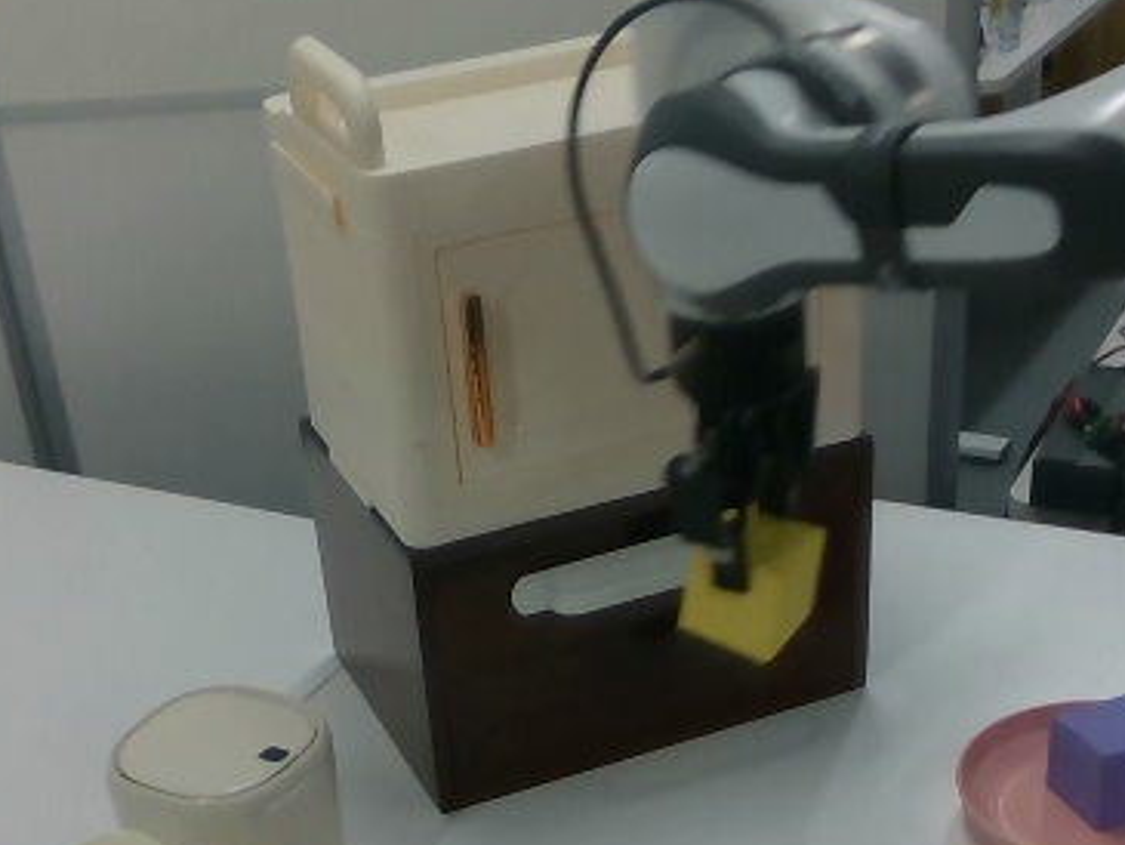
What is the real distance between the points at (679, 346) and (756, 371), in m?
0.045
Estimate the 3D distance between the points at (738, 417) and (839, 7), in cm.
23.1
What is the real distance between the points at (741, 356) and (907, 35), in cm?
19.2
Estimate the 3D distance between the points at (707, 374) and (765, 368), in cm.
3.1
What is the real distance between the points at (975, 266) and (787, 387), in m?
0.264
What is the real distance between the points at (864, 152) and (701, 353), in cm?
25.1
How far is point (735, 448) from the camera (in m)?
1.032
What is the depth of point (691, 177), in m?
0.810
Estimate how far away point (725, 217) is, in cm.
80.8
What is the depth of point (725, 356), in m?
0.995
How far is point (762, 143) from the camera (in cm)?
79.1
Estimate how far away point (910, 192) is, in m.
0.749
